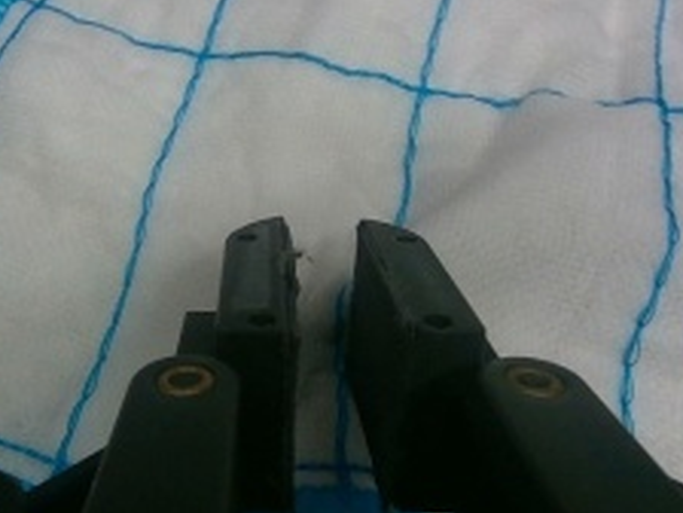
Tell me the distance from the viewpoint to the spot at column 367, row 87. Measure in centimetres. No need to be exact. Answer: 13 cm
Is the spot at column 602, row 282 farther from the camera than the spot at column 486, row 383, or is it the other way around? Answer: The spot at column 602, row 282
Could you estimate how far the spot at column 516, row 502 is from the camera in centimetres? No need to be exact. Answer: 6 cm
